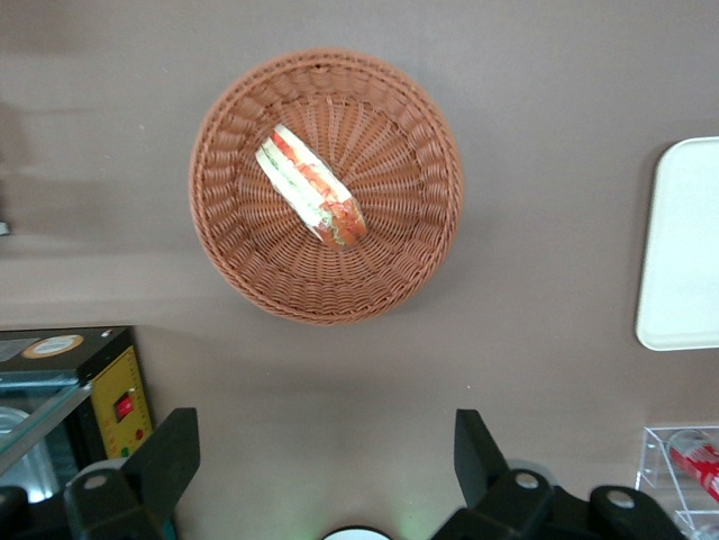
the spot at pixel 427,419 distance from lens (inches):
24
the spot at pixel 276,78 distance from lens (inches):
17
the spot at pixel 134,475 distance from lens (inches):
4
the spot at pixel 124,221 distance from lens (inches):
21
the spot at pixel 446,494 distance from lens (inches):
26
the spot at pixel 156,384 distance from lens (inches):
24
